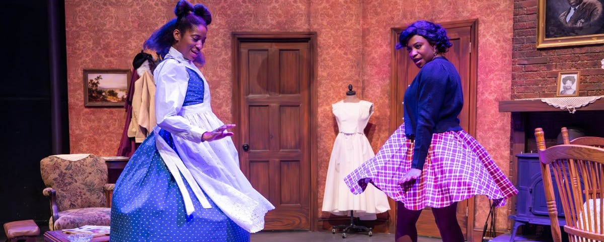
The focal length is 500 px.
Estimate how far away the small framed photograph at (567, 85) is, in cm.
437.9
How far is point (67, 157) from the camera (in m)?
4.355
